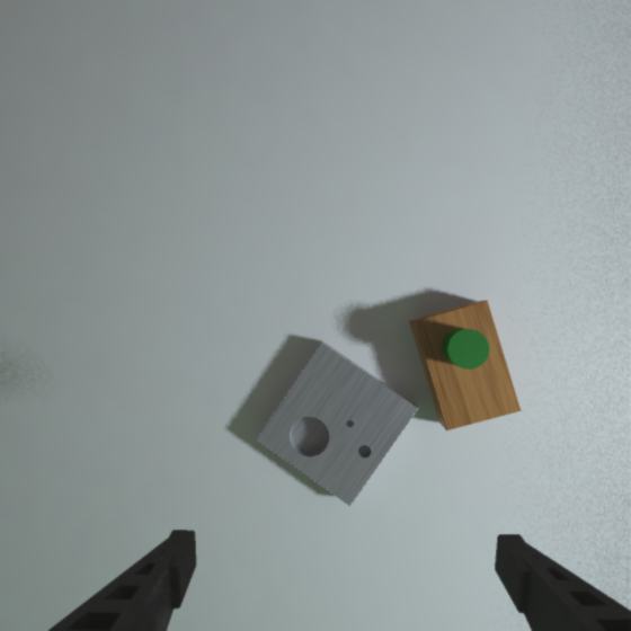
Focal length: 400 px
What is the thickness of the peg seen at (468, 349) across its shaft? ~2.1 cm.
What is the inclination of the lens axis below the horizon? ~86 degrees.
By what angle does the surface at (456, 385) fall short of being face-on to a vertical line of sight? ~0 degrees.
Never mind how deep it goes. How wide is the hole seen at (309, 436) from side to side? ~2.4 cm.
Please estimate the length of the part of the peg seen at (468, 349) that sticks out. ~1.5 cm.
